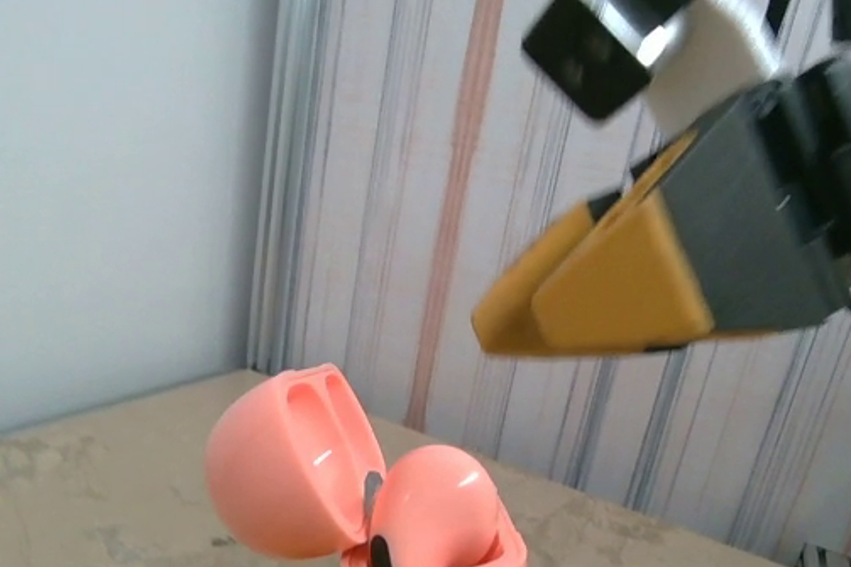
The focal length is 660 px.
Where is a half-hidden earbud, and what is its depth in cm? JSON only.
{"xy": [433, 511], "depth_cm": 7.4}
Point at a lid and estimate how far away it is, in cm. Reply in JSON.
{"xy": [295, 449], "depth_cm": 7.1}
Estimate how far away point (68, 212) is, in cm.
70.4
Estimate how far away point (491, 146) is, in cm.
76.5
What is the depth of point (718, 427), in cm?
71.0
